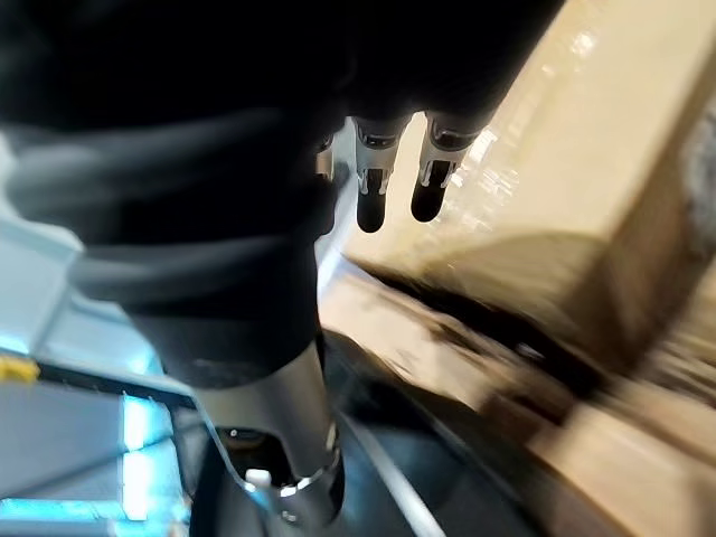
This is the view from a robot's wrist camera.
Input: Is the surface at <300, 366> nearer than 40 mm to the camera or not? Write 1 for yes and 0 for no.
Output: 0
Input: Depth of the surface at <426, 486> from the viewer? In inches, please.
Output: 4.2 in or so.
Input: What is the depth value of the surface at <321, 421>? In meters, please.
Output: About 0.112 m.
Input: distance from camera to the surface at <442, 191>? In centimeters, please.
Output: Approximately 14.7 cm.
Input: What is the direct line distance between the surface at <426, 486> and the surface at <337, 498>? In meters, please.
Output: That's roughly 0.036 m.
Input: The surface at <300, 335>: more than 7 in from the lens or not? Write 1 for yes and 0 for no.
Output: 0
